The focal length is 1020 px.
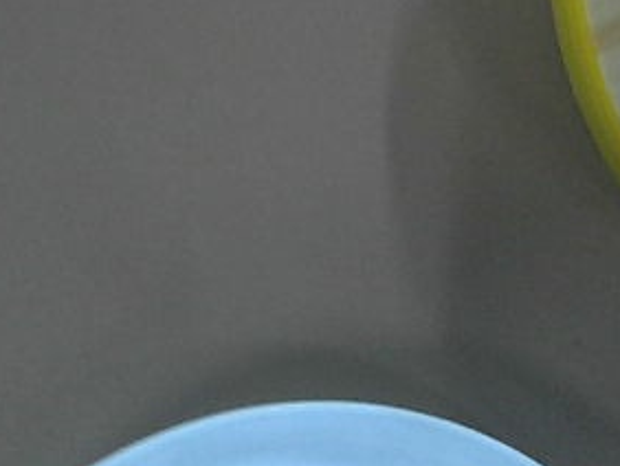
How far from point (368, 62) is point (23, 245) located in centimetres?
9.5

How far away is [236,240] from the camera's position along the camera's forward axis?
25.0 cm

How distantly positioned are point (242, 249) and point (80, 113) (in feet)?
0.169

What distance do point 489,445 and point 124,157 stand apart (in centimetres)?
10.9

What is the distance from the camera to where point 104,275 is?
247 millimetres

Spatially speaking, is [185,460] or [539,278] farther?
[539,278]

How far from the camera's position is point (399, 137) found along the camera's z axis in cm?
25.4

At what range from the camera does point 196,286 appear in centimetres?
24.9

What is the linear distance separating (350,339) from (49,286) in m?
0.074

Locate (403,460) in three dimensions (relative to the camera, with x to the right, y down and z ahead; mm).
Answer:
(22, 53, 243)

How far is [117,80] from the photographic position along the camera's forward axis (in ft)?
0.810

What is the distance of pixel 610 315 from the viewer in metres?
0.260

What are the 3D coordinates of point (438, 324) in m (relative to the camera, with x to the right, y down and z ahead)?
(0.032, 0.023, 0.255)

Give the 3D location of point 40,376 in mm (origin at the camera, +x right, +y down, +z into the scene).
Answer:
(-64, 34, 246)

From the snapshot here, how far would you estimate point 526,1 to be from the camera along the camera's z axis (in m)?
0.257

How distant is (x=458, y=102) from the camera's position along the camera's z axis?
0.255 meters

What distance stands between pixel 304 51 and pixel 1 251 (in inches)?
3.45

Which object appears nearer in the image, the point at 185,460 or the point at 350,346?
the point at 185,460

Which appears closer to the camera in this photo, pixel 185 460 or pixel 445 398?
pixel 185 460

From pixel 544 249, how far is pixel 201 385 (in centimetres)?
9.2

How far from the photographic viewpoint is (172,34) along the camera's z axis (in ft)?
0.814
